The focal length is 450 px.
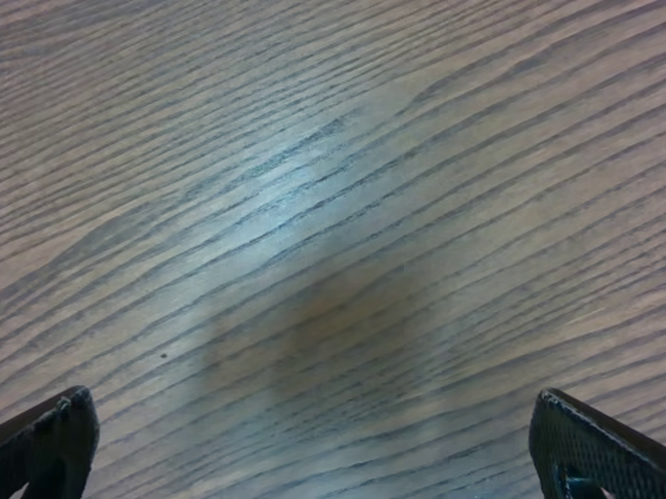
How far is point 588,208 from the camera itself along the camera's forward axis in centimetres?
19.0

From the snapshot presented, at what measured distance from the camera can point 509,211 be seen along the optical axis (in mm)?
190

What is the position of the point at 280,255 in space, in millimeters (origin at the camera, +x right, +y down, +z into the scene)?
(-22, 3, 189)

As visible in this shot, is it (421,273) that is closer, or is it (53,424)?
(53,424)

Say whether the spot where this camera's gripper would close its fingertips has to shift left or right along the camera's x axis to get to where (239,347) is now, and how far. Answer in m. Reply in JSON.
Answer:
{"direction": "left", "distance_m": 0.035}

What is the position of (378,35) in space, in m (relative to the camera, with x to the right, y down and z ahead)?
(0.019, -0.091, 0.190)

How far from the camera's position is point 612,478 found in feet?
0.238

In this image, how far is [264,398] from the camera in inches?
7.41

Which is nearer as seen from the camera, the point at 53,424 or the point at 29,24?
the point at 53,424

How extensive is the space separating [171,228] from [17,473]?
130mm

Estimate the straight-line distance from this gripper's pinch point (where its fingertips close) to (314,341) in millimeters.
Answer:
94

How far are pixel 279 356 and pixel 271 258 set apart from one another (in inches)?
1.63

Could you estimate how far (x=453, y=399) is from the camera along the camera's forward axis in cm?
18.9

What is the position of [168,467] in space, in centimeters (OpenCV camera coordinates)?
(-7.0, 9.3, 18.8)

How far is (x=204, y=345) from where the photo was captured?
0.188 meters

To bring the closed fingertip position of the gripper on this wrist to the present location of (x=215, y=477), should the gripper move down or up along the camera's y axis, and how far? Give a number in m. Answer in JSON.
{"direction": "down", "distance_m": 0.062}

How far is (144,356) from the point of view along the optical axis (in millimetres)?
188

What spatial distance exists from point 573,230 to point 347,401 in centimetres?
11.7

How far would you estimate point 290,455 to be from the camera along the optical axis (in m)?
0.188

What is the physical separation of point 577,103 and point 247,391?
0.183 metres

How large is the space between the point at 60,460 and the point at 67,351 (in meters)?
0.126

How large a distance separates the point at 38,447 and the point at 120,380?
0.124m

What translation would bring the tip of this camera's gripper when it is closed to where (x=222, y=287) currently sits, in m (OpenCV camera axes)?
(-0.042, -0.018, 0.094)

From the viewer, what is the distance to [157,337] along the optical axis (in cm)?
18.8
